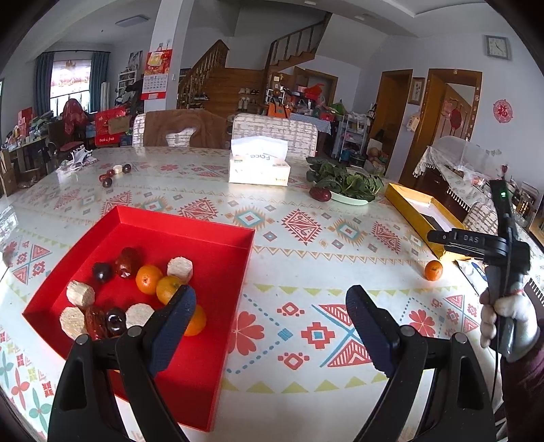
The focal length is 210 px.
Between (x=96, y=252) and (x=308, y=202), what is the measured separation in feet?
1.356

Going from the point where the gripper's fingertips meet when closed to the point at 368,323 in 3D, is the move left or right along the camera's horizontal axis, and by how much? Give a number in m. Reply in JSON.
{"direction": "right", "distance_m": 0.043}

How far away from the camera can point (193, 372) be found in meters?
0.144

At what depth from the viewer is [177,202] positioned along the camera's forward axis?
0.371m

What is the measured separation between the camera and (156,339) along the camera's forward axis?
6.2 centimetres

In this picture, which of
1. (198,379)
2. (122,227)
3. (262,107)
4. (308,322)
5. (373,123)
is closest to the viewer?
(198,379)

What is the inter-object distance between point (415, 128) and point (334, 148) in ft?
6.043

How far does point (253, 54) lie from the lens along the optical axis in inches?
141.18

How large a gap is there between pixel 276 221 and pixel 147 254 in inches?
8.70

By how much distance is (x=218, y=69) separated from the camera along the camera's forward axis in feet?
11.345

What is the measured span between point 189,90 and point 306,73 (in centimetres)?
260.6

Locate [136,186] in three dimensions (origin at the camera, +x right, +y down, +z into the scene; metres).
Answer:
(-0.310, -0.099, 0.403)

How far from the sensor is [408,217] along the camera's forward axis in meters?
0.468

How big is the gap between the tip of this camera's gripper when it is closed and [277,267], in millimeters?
147

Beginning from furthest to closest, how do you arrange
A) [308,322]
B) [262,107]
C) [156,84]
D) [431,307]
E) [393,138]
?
[393,138] > [262,107] > [156,84] > [431,307] > [308,322]

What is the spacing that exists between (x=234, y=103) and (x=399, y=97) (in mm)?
2940

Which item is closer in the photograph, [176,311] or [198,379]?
[176,311]

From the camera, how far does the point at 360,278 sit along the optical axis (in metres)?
0.278

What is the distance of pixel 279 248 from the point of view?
310 millimetres

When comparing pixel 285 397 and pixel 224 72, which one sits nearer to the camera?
pixel 285 397

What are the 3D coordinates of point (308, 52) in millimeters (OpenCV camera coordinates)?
(829, -3982, 3424)

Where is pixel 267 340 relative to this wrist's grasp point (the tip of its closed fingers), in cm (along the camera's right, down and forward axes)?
(-0.3, 7.7, 5.7)

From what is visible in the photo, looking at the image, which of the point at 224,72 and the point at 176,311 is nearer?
the point at 176,311

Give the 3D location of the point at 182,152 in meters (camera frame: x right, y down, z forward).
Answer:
(-0.307, -0.266, 0.641)

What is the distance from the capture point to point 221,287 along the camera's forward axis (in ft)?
0.759

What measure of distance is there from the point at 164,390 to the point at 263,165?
44.2 centimetres

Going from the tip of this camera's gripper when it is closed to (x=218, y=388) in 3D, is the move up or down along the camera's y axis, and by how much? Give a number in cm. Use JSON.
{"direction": "down", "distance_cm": 8.1}
